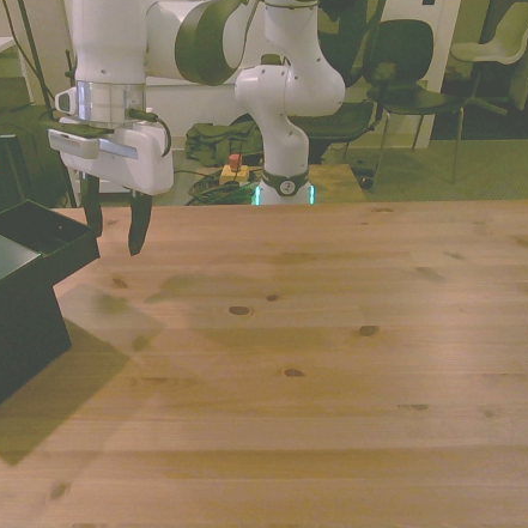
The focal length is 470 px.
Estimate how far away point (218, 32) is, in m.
0.55
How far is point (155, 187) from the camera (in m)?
0.56
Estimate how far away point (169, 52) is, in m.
0.57
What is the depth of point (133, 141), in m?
0.56
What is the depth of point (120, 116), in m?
0.56
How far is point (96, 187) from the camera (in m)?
0.66
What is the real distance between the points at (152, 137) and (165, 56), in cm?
11.6
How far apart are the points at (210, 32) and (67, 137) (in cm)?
24.3
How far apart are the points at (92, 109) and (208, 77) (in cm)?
14.8
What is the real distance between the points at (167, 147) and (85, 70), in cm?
13.1
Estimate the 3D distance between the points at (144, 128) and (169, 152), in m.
0.04
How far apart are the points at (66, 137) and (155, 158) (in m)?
0.17
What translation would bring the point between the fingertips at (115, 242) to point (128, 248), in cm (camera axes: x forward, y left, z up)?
-3.6, -2.6, -0.8
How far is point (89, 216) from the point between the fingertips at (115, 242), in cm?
5.5
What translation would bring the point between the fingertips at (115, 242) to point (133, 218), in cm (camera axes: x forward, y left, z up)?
-5.9, -3.6, 3.1
